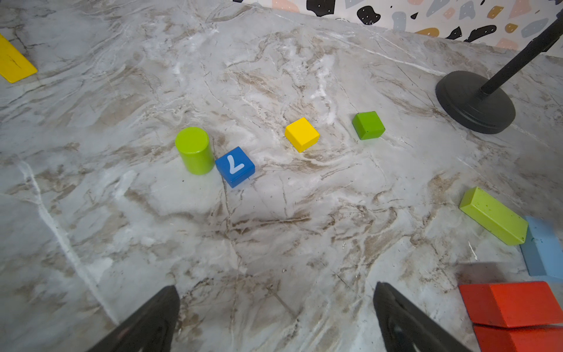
<question>Picture this frame reflected across its vertical center line. On which side of the green cube at column 369, row 125, left or right, does the lime cylinder at column 195, row 148 land?</question>
<answer>right</answer>
<question>In 'from the camera, the lime cylinder at column 195, row 148 is on the ___ of the green cube at column 369, row 125', which option is incorrect, right or left?</question>
<answer>right</answer>
